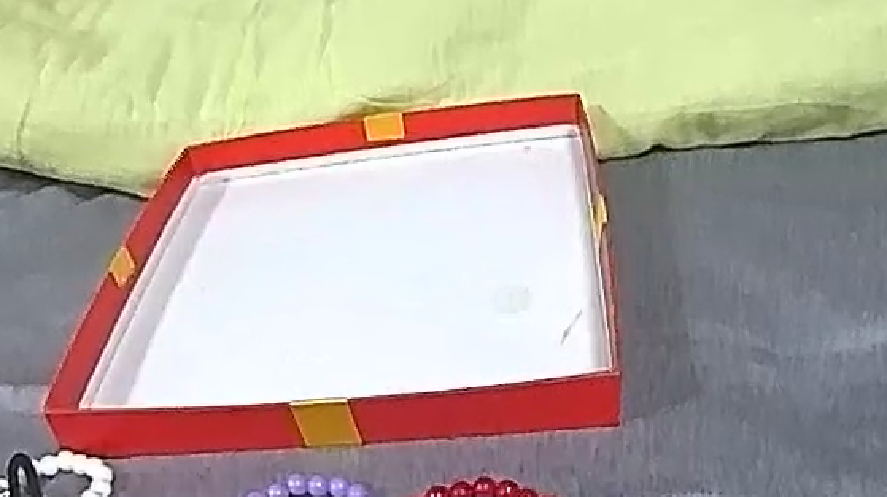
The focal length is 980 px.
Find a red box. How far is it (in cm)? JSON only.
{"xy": [377, 261], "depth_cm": 52.4}
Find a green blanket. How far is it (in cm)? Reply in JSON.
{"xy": [139, 32], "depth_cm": 65.3}
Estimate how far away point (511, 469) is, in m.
0.398
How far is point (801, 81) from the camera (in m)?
0.598
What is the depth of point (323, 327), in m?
0.481
